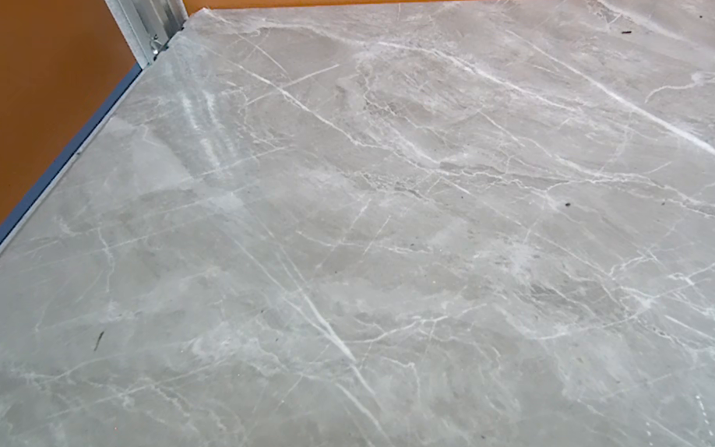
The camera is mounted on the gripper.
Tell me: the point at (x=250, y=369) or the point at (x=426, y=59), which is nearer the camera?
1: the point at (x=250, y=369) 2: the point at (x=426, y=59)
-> 1: the point at (x=250, y=369)
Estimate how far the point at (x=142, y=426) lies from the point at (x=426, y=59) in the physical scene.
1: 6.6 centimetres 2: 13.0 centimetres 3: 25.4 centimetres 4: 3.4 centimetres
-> 3: 25.4 centimetres
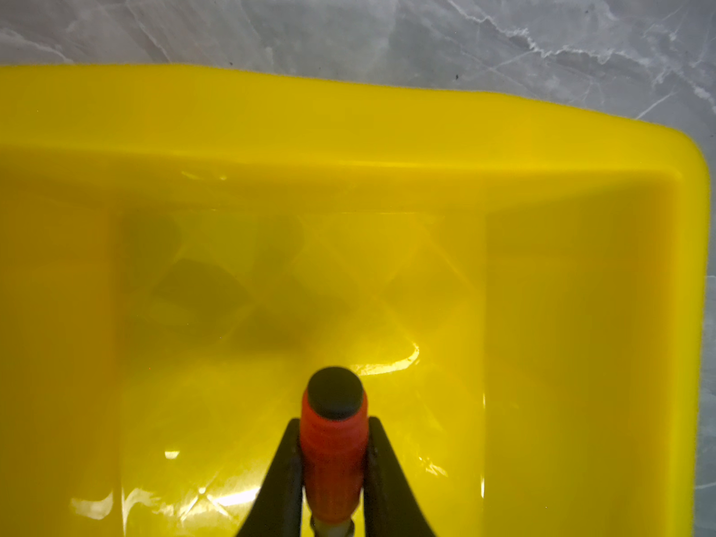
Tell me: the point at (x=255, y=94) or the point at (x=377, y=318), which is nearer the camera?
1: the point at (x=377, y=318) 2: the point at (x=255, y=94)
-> 2: the point at (x=255, y=94)
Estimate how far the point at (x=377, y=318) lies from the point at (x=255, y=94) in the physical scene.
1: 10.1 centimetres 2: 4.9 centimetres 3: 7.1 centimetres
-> 1: 10.1 centimetres
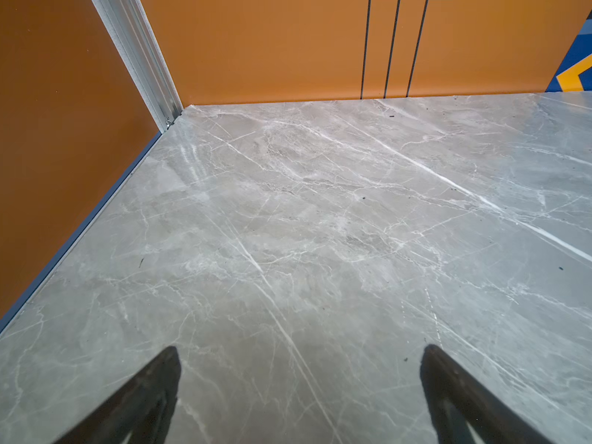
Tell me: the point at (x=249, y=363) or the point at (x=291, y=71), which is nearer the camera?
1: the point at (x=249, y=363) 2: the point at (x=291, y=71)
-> 1: the point at (x=249, y=363)
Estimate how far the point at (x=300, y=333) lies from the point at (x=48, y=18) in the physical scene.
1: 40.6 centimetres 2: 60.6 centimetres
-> 1: 40.6 centimetres
